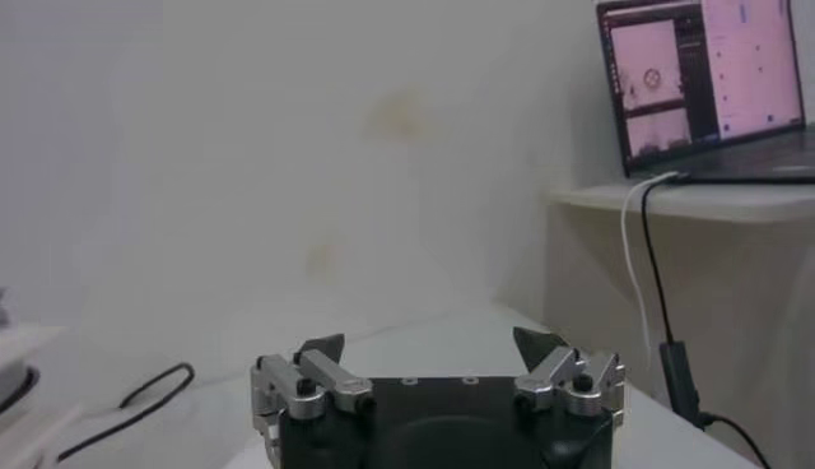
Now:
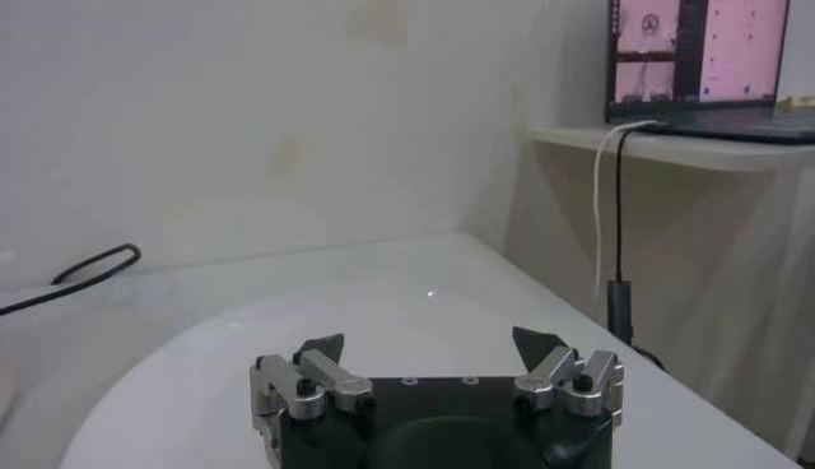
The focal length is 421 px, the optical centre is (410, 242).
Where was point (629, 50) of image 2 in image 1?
[636, 105]
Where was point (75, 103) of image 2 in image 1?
[133, 240]
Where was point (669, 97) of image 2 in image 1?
[687, 141]
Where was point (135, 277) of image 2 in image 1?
[193, 391]
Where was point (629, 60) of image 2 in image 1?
[638, 114]
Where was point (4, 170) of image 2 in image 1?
[78, 308]
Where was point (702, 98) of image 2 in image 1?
[723, 135]
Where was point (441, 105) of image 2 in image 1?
[460, 185]
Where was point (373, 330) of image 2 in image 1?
hidden
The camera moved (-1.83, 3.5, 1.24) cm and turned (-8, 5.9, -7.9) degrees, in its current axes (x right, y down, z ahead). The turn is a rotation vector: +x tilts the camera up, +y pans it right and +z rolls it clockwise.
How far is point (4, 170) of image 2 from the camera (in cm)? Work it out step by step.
Match in image 1: (78, 308)
Lens distortion: small
Without the rotation = (78, 308) rotated by (8, -5.9, 7.9) degrees = (1, 199)
Parallax in y = 199 - 170 = 29 px
Pixels from centre = 199 - 242 = -43 px
Depth = (focal length * move down - pixels from centre * move ahead) / parallax = (421 * 3.5 - (-43) * 1.24) / 29 = (1473.5 - (-53.32)) / 29 = 1526.82 / 29 = 52.6 cm
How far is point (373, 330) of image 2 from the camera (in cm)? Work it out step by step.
Match in image 1: hidden, so can't triangulate
Estimated depth ~ 39.4 cm
